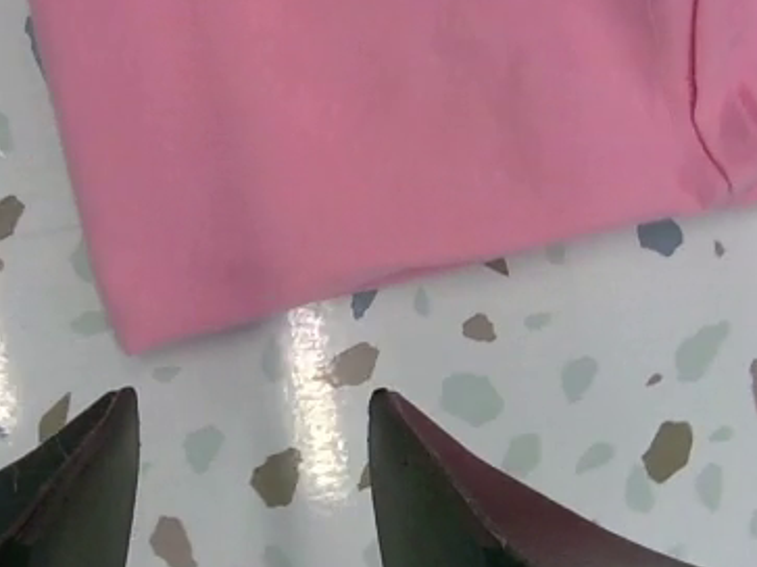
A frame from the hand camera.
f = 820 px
Along the tool axis, the pink cloth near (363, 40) sits beyond the tool tip by 126 millimetres.
The lateral shift required before the jaws line up with the pink cloth is 31 millimetres to the right.
